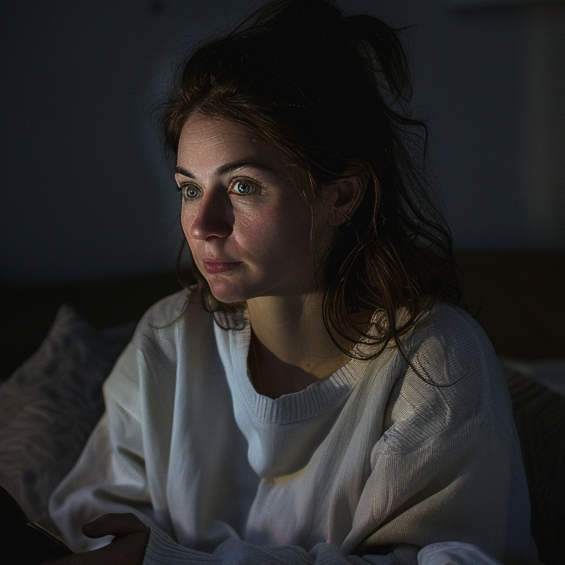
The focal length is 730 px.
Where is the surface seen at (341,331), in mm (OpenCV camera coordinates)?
(81, 67, 1016)

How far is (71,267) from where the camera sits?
201cm

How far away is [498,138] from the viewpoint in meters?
1.70

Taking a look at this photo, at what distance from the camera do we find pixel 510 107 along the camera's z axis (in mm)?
1692

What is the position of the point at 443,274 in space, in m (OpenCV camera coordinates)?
(0.23, -0.01, 1.07)

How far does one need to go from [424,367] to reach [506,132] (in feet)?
3.06

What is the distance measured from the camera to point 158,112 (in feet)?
6.31

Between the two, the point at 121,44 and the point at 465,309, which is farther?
the point at 121,44

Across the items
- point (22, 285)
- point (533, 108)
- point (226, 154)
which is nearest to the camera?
point (226, 154)

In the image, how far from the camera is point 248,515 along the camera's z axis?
1.03 meters

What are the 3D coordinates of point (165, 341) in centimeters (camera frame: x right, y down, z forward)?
(-18, 9, 111)

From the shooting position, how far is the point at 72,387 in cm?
129

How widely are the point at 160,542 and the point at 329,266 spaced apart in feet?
1.43

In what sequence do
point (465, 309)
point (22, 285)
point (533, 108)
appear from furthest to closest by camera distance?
point (22, 285), point (533, 108), point (465, 309)

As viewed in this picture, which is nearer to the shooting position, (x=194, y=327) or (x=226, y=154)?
(x=226, y=154)

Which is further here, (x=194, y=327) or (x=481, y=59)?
(x=481, y=59)

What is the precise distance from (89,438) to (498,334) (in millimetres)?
842

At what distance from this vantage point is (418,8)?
5.64ft

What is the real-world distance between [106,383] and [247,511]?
29cm

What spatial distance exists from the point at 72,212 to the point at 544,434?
1411 millimetres

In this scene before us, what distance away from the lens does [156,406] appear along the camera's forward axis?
1.06m

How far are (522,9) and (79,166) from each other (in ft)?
3.84

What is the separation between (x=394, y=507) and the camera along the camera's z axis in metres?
0.90
